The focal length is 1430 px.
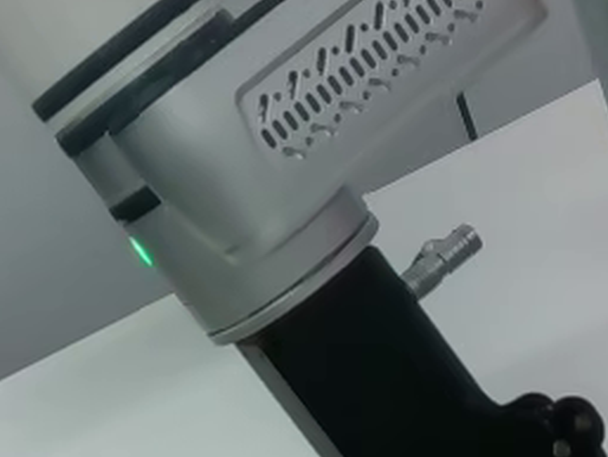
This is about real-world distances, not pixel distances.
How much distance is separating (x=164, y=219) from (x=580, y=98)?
470 mm

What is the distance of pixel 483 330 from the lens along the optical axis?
0.63 m

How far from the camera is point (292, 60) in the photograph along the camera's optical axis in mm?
340

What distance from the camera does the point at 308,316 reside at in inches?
14.29

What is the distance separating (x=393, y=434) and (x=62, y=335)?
0.55 metres

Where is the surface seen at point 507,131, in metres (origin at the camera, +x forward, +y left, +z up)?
(0.786, -0.107, 0.051)

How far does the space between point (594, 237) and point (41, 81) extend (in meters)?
0.37

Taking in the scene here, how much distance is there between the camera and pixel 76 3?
1.131 ft

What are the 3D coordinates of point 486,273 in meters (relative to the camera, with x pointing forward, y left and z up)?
(0.667, -0.083, -0.021)

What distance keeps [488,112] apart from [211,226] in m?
0.59

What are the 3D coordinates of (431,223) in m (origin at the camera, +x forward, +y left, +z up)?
(0.730, -0.063, 0.002)

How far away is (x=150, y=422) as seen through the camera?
2.175 ft

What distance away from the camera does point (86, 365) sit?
2.419 ft

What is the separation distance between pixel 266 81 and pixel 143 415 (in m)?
0.36

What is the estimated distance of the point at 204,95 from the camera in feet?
1.11

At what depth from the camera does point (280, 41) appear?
33.9cm

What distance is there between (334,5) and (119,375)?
0.41 m

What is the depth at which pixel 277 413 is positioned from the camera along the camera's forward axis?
629 millimetres
